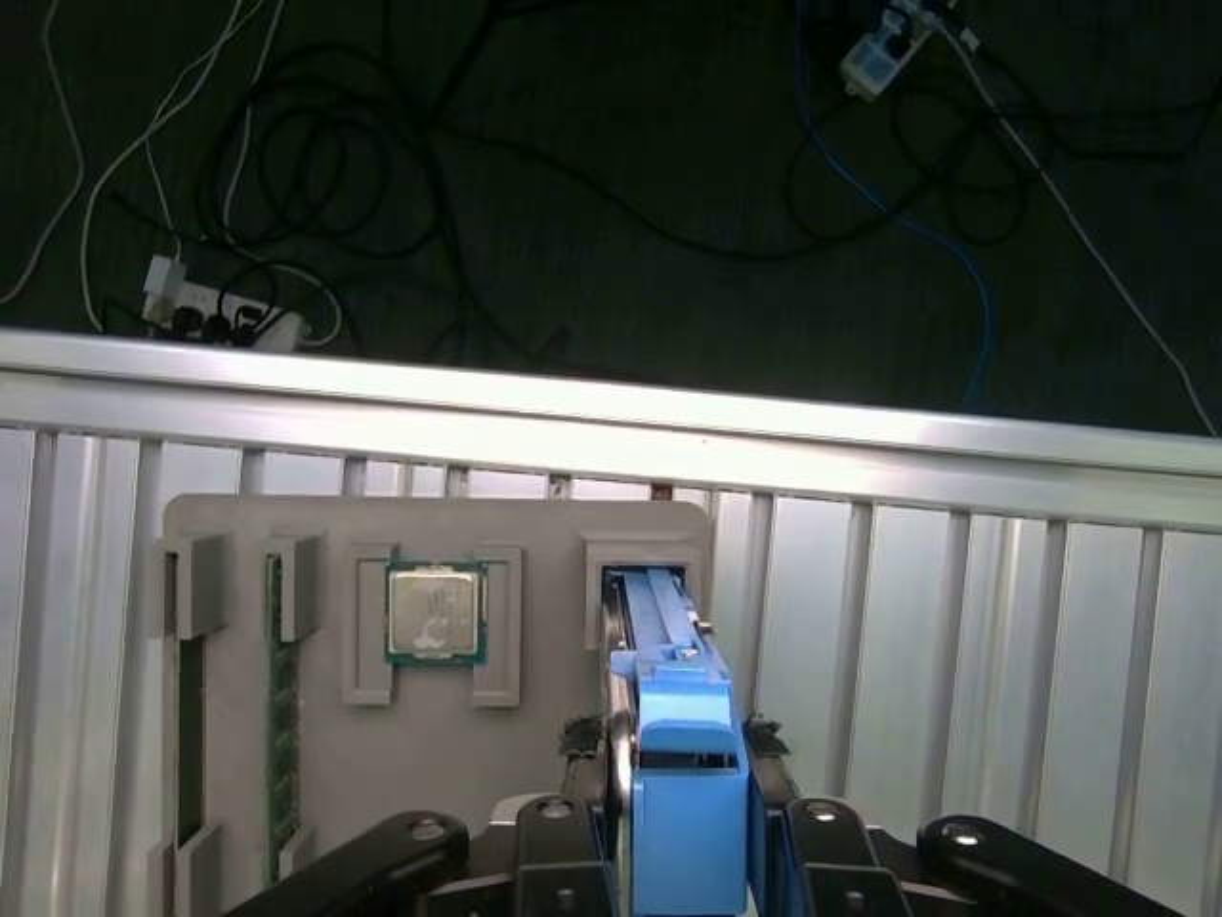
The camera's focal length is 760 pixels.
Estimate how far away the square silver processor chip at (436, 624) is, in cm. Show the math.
Real size ≈ 3.5 cm
Edges: (436, 564), (436, 660)
Size in the image = 660 - 564 = 96 px
Distance from the camera = focal length · real size / size in the image = 760 · 3.5 / 96 = 27.7 cm
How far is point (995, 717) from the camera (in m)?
0.301
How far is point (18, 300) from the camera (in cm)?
110.8
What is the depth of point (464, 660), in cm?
27.7
